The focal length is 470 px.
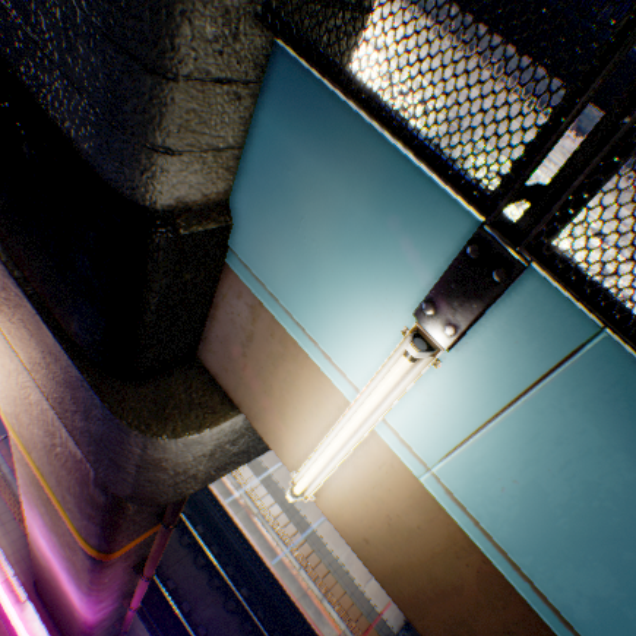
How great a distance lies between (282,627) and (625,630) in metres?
19.1

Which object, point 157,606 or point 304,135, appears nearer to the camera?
point 304,135

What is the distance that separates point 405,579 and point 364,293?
206cm

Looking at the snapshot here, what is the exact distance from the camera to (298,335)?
3.07 metres

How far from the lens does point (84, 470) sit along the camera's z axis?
5.11 meters

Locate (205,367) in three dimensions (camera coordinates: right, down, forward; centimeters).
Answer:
(-98, 45, 415)

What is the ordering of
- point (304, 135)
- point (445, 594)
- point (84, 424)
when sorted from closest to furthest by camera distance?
1. point (304, 135)
2. point (445, 594)
3. point (84, 424)

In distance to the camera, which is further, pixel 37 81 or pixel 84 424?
pixel 84 424

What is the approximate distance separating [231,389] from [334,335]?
4.76 ft

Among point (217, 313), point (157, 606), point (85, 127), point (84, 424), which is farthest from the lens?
point (157, 606)

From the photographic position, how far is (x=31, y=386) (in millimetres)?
5419

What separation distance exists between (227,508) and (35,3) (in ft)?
61.2

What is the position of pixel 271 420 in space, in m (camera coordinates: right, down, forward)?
(-0.36, 0.81, 3.64)

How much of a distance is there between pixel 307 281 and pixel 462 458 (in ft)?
4.37

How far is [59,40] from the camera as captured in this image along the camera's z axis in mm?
2580

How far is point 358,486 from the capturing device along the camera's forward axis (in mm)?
3144

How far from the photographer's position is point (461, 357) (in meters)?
2.24

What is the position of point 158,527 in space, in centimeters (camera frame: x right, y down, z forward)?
(-245, 325, 711)

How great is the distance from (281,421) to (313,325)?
1019mm

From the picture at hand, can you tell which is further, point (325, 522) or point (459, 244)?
point (325, 522)

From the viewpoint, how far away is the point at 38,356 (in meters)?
4.43

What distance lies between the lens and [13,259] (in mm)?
4184

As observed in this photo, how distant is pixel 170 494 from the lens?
4450mm
